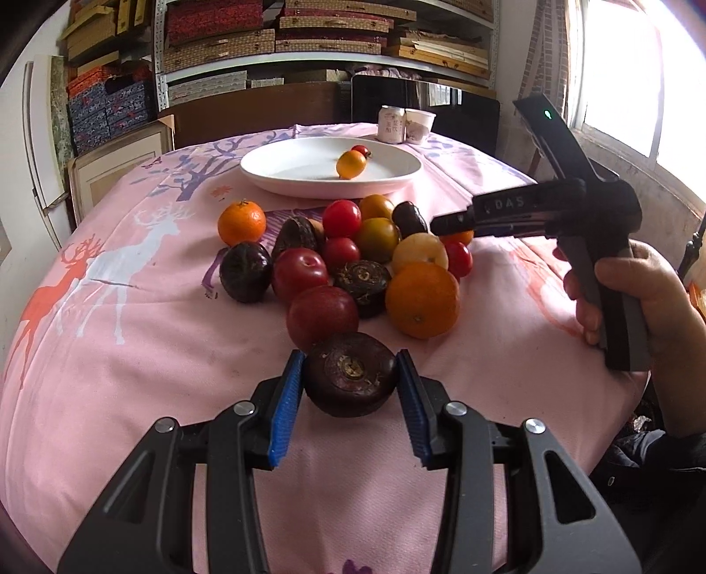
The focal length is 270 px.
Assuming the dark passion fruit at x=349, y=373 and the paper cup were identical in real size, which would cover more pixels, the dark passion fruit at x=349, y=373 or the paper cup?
the dark passion fruit

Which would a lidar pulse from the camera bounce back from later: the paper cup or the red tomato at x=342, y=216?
the paper cup

